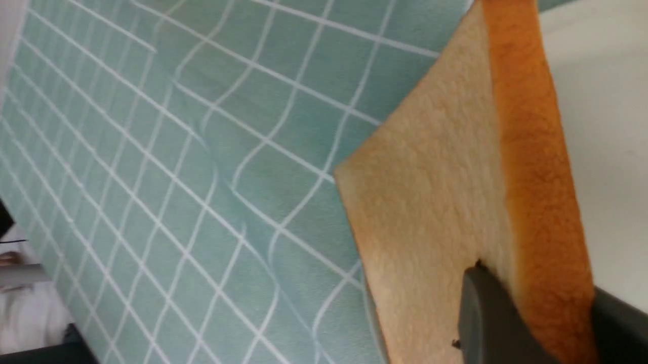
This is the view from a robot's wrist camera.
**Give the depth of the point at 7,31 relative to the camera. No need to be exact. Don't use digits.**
Six hundred twenty-nine millimetres

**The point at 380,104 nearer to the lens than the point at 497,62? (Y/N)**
N

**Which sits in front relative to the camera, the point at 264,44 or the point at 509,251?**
The point at 509,251

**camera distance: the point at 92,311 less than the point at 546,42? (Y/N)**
N

